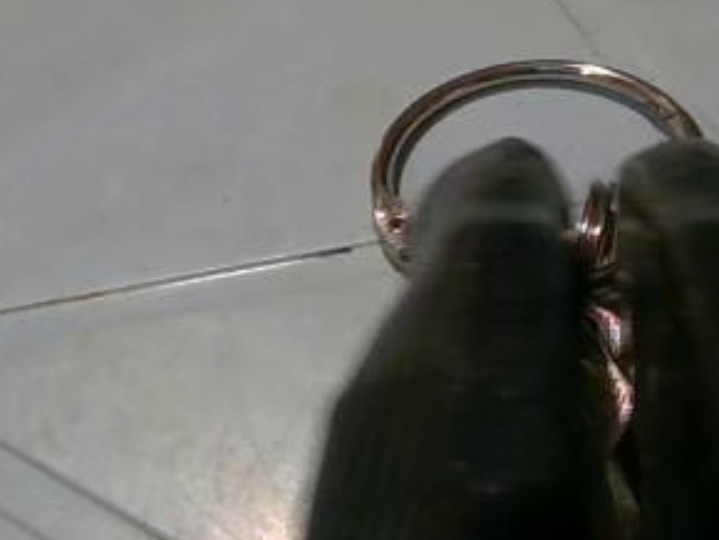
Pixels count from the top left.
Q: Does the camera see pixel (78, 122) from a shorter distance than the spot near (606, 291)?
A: nope
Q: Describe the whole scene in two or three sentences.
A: Two dark, blurry gripper fingers reach up from the bottom right over a shiny metal ring, with more coiled or linked metal visible between them. A thin, straight piece of metal extends from the left edge toward the ring. The background is a pale grey surface with a few thin dark lines.
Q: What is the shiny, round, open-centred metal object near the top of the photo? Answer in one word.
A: Ring
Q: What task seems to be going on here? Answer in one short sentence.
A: A gripper seems to be handling a metal ring near a thin, straight wire or needle.
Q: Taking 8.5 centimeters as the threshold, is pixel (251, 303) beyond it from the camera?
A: yep
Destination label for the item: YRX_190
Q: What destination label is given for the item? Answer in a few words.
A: YRX_190
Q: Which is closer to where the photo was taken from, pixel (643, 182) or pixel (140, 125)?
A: pixel (643, 182)
